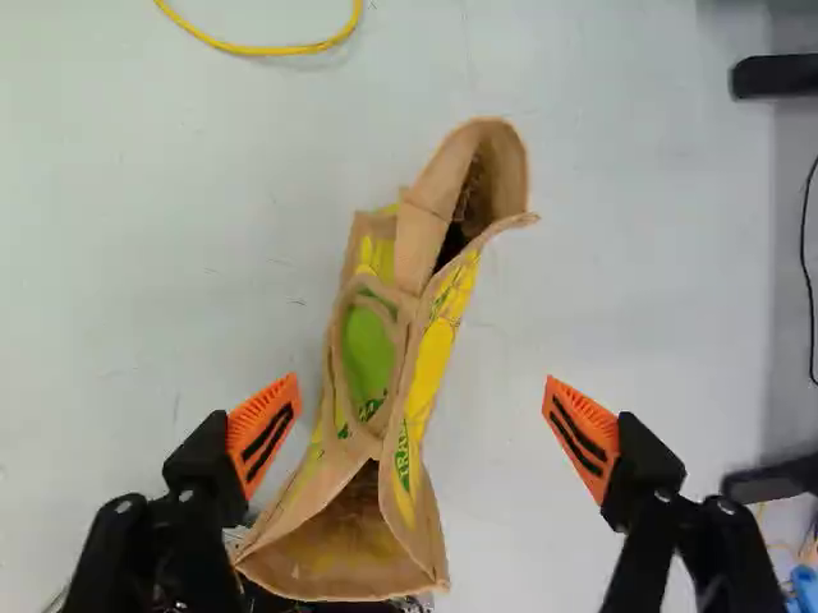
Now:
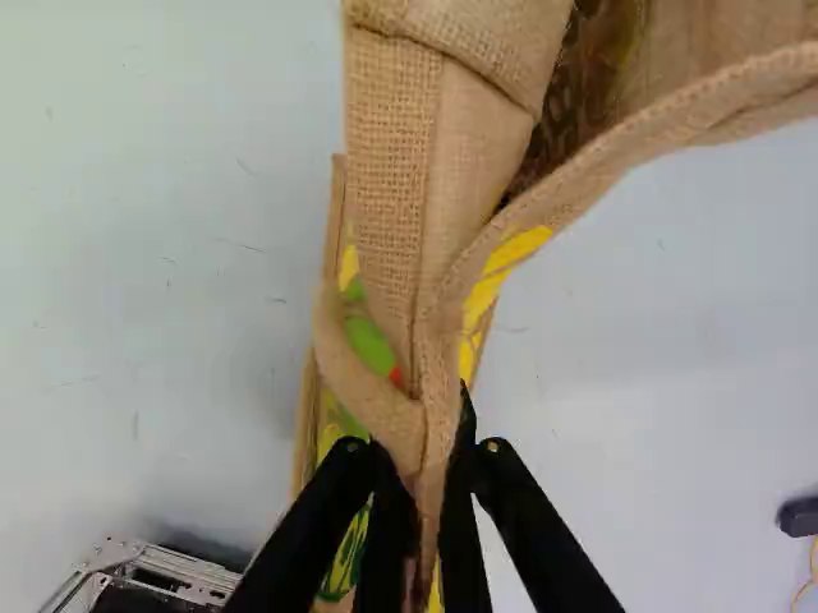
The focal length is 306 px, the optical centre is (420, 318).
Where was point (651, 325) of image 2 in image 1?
[591, 320]
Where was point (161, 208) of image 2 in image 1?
[209, 231]
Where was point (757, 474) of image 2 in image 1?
[694, 448]
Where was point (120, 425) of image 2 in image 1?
[163, 406]
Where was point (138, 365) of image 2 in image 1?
[183, 355]
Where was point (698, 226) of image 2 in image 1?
[623, 244]
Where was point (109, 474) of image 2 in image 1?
[149, 449]
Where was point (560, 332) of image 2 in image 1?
[520, 327]
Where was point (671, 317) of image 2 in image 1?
[607, 314]
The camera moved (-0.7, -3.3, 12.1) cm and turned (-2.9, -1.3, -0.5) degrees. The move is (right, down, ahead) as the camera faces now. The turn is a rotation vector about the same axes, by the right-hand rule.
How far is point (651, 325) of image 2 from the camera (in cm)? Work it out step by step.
Match in image 1: (591, 320)
Lens distortion: small
Corrected for the turn = (591, 320) rotated by (2.9, 1.3, 0.5) degrees = (600, 306)
Parallax in x = 600 − 651 = -51 px
Pixels from centre = 600 − 420 = 180 px
Depth = (focal length × move right − pixels from centre × move ahead) ÷ parallax = (306 × (-0.7) − 180 × 12.1) ÷ (-51) = (-214.2 − 2178) ÷ (-51) = -2392.2 ÷ (-51) = 46.9 cm
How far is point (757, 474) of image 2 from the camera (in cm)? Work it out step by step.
Match in image 1: (694, 448)
Lens distortion: too large to triangulate
Depth ≈ 56.2 cm
